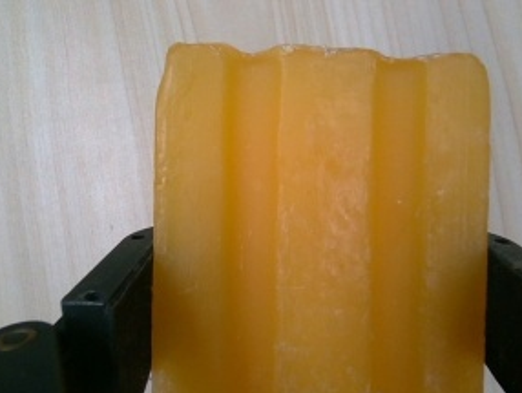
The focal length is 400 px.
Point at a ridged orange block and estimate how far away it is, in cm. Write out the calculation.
Location: (323, 143)
Opposite edges: (156, 240), (486, 245)
Size in pixels = sqrt((486 - 156)**2 + (245 - 240)**2) = 330 px
True size ~ 6.4 cm
Depth = focal length * true size / size in pixels = 400 * 6.4 / 330 = 7.8 cm
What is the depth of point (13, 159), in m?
0.187
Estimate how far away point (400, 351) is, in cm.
7.5
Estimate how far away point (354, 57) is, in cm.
7.7
